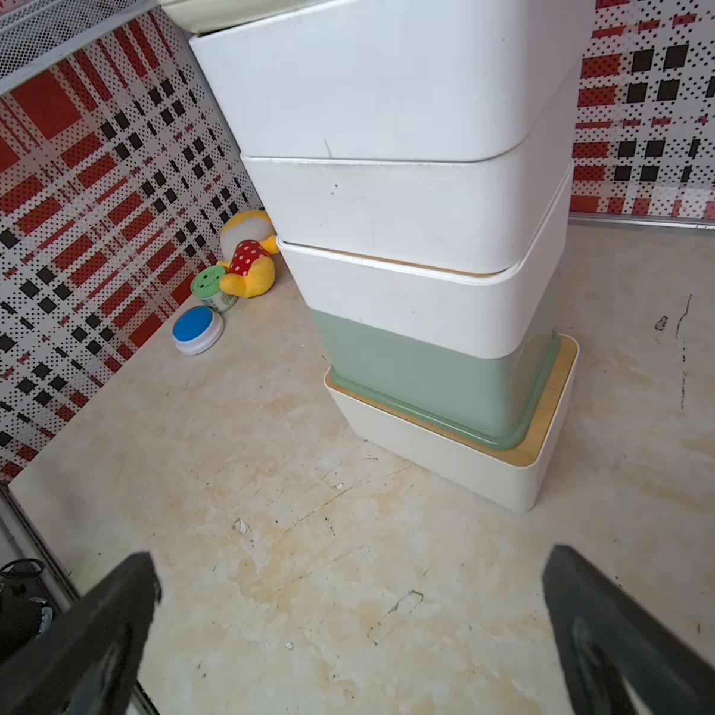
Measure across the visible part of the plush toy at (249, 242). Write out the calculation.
Real size ≈ 15.9 cm
Edges: (246, 297), (251, 210)
Size in the image = sqrt((251 - 246)^2 + (297 - 210)^2) = 87 px
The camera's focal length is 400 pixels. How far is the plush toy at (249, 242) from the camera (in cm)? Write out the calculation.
Depth = focal length * real size / size in the image = 400 * 15.9 / 87 = 73.1 cm
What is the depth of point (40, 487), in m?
0.601
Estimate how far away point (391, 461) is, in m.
0.446
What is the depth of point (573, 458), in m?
0.387
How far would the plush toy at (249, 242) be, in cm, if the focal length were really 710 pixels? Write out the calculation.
Depth = focal length * real size / size in the image = 710 * 15.9 / 87 = 129.8 cm
